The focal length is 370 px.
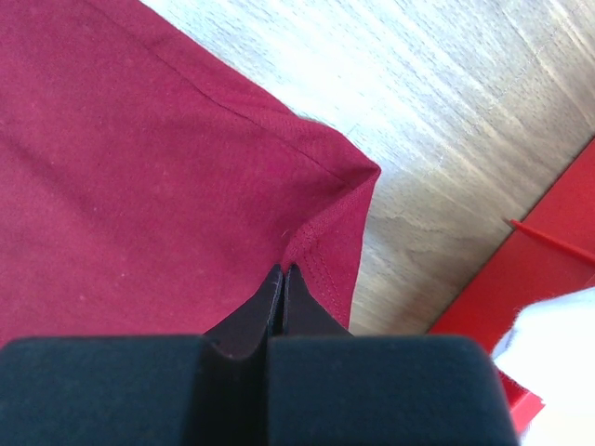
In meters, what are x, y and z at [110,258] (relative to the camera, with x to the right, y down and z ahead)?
(-0.087, 0.015, 0.166)

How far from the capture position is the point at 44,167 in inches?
5.87

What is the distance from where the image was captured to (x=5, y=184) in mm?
150

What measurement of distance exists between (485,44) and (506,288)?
0.117 meters

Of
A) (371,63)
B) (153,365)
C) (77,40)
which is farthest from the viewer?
(371,63)

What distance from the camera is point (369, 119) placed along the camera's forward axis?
0.556ft

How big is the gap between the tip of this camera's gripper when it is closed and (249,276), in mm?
38

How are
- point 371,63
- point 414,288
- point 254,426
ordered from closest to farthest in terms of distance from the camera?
1. point 254,426
2. point 371,63
3. point 414,288

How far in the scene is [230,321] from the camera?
90 millimetres

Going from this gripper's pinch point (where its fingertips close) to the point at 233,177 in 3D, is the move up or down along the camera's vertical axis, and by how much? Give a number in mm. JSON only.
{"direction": "up", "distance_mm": 41}

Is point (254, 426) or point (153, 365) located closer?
point (153, 365)

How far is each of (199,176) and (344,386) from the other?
0.467 feet

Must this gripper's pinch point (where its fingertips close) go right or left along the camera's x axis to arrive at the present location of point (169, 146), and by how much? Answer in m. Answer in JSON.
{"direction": "left", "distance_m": 0.049}

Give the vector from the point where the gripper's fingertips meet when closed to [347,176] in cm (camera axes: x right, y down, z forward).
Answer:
(2.8, -4.2, 1.9)

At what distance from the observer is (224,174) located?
6.39 inches

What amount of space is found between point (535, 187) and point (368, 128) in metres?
0.103

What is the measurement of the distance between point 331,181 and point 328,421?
14.4 centimetres

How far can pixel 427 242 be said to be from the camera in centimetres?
19.7

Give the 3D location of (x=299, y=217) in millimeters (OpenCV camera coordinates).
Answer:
(0, -3, 171)

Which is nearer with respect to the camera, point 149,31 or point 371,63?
point 149,31

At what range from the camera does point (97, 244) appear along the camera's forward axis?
16.3cm

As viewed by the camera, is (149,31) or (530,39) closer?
(149,31)

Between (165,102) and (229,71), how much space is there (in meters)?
0.029

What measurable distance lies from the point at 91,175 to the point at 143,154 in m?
0.023

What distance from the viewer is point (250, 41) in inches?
5.91

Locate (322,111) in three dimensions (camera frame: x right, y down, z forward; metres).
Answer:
(0.010, -0.051, 0.165)

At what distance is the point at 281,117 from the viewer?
0.518ft
